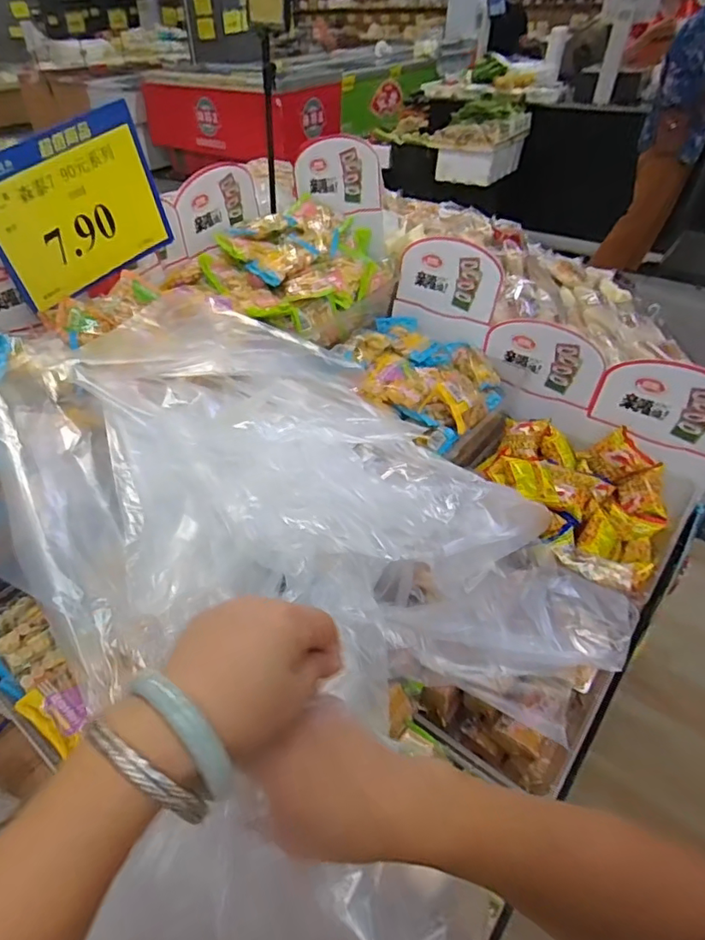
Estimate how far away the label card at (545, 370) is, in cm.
88.8
